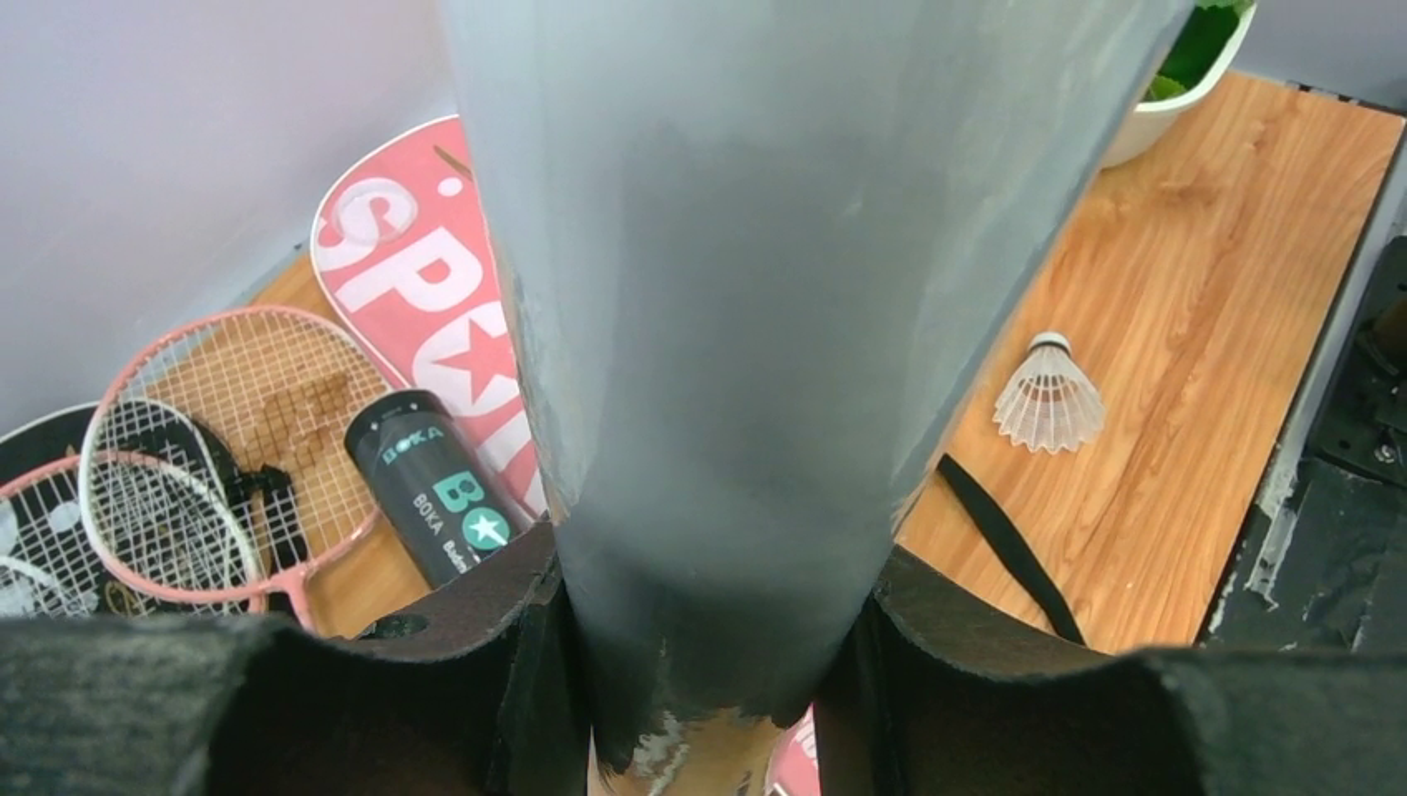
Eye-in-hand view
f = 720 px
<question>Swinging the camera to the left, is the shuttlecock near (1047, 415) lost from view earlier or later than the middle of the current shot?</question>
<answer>earlier</answer>
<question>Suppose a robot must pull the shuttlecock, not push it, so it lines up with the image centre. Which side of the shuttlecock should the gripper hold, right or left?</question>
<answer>left</answer>
